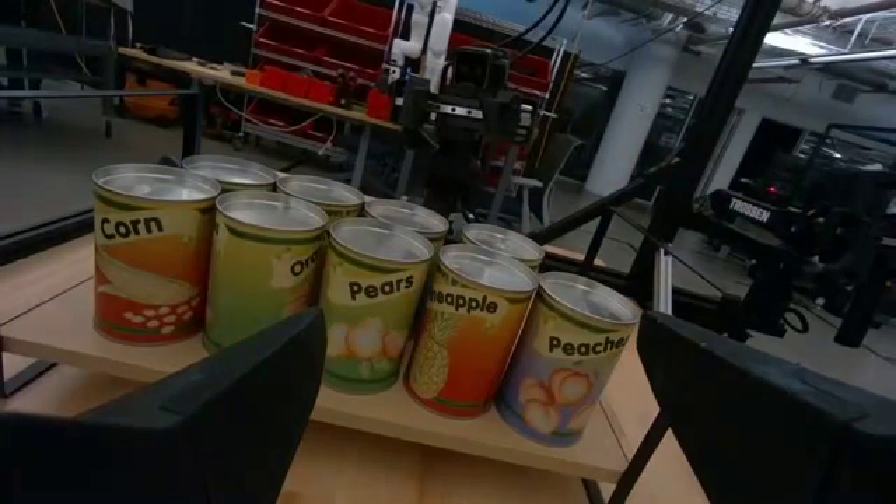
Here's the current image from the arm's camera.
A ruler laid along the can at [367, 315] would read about 0.111 metres.
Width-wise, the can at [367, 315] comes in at 0.060 metres.
